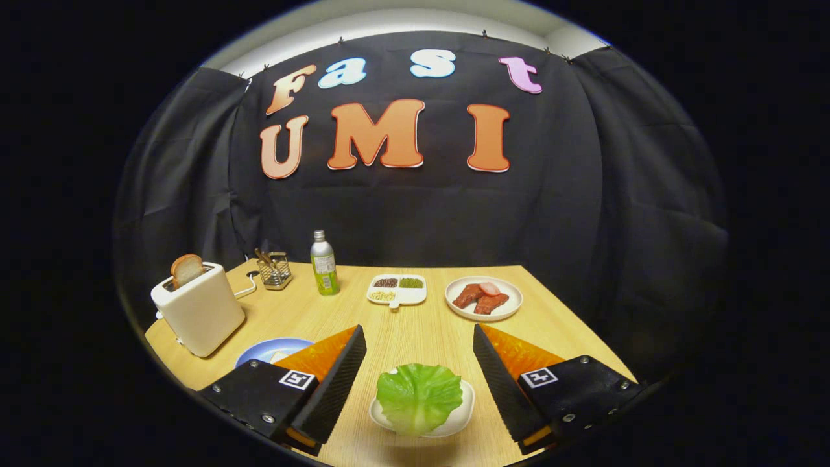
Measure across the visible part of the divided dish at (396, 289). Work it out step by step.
Real span ≈ 16.0 cm
Opposite edges: (367, 290), (427, 292)
Apparent span = √((427 − 367)² + (292 − 290)²) = 60 px
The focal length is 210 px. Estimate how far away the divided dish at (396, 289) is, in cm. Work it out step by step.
Distance from the camera = focal length × real span ÷ apparent span = 210 × 16.0 ÷ 60 = 56.0 cm
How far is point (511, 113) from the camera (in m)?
0.604
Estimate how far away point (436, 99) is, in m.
0.604
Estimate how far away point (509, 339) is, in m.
0.112
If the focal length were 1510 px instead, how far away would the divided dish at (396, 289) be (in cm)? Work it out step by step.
Distance from the camera = focal length × real span ÷ apparent span = 1510 × 16.0 ÷ 60 = 402.7 cm
